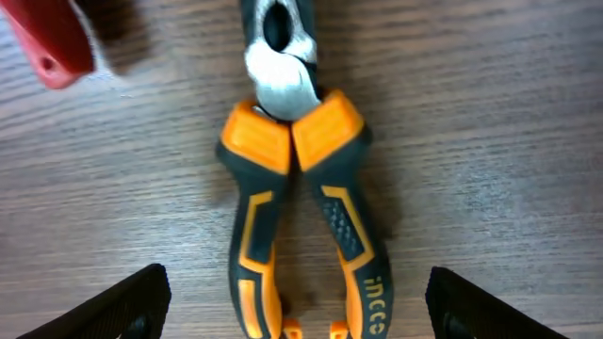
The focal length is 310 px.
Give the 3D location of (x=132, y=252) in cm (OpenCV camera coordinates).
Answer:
(-6.7, 3.4, 12.3)

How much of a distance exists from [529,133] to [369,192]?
0.165ft

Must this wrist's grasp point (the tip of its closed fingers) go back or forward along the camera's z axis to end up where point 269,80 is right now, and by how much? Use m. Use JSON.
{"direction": "back", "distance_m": 0.021}

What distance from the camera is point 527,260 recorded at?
110 mm

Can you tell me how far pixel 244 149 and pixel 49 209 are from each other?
0.305 ft

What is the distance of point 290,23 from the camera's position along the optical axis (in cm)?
7.0

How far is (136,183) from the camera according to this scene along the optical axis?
0.356 ft

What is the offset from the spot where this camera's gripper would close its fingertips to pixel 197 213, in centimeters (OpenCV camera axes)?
(-3.7, -1.8, 1.8)

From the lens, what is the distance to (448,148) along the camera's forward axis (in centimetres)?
9.5

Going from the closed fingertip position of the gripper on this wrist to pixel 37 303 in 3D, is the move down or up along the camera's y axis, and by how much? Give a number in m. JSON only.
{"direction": "down", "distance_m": 0.028}

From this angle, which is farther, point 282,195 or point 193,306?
point 193,306

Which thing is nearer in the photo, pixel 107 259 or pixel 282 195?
pixel 282 195

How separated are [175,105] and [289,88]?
42 millimetres

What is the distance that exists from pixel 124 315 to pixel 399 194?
8.5 cm

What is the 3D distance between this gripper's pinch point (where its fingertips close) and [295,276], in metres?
0.03

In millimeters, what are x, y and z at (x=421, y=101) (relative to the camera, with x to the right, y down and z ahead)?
(36, -20, 89)

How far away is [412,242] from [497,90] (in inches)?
2.24

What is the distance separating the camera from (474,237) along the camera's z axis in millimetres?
108

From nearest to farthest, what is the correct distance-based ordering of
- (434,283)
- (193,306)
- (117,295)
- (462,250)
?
1. (117,295)
2. (434,283)
3. (462,250)
4. (193,306)

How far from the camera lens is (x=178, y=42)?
87 mm

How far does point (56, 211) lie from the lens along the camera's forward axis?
117mm

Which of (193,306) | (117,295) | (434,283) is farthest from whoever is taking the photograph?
(193,306)

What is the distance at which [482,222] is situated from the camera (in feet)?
0.34

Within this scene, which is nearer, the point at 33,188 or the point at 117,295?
the point at 117,295

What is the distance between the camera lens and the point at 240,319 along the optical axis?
10.6 cm

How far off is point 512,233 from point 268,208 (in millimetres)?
86

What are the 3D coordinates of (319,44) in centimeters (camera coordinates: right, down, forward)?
(0.6, -3.4, 8.4)
